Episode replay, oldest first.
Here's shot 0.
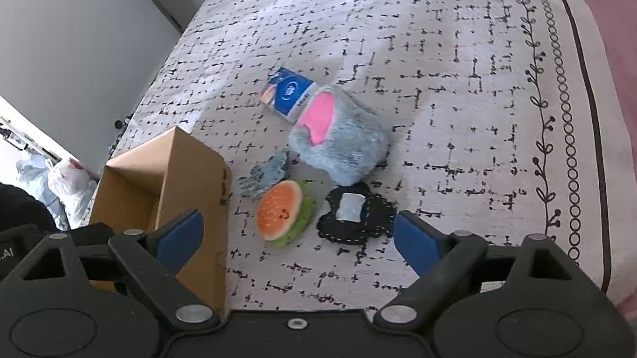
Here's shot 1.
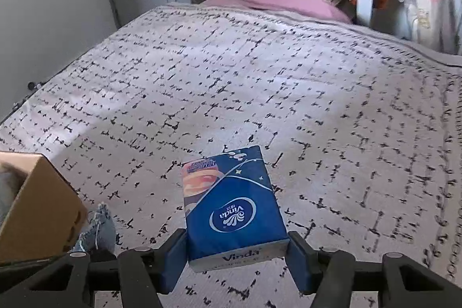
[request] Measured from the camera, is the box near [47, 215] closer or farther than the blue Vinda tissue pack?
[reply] Farther
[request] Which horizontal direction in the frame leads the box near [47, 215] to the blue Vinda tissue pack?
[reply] Right
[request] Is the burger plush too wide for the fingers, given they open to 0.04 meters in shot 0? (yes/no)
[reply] Yes
